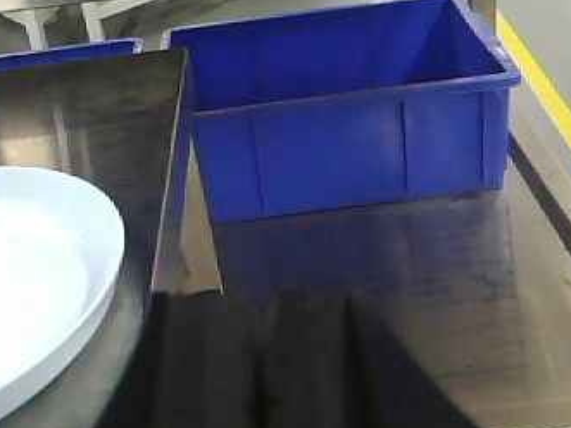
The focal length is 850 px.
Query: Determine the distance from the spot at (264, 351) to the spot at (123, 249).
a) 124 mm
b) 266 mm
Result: b
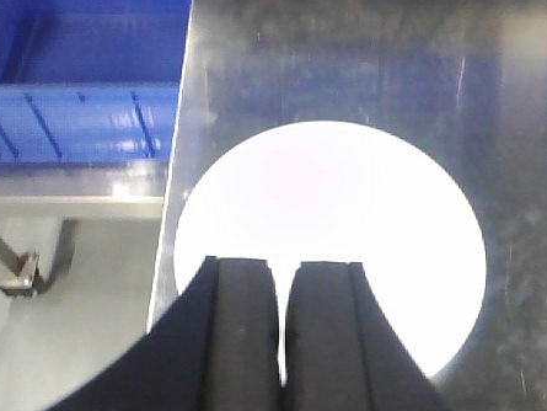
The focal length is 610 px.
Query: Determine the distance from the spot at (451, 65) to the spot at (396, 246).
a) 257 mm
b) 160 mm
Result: b
